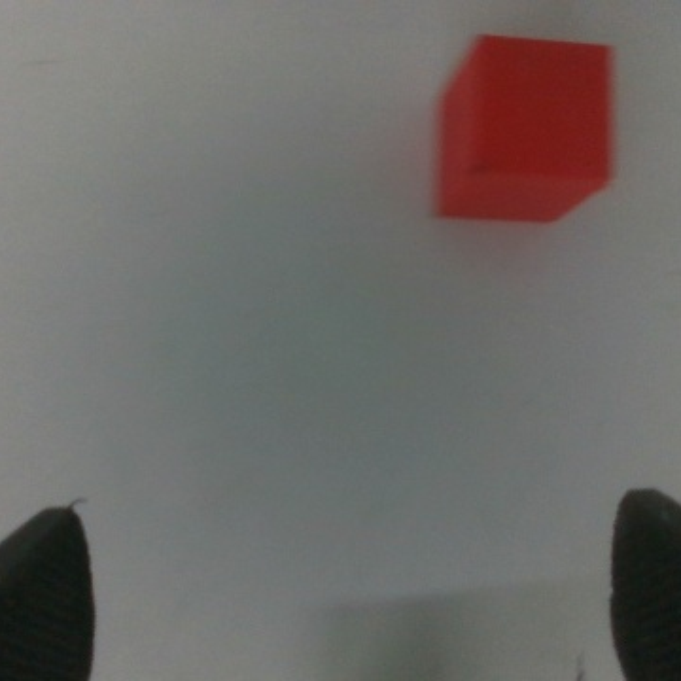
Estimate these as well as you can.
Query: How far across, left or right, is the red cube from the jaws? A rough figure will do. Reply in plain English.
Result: Just about 6 centimetres to the right.
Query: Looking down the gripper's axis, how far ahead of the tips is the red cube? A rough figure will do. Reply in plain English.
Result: Approximately 20 centimetres.
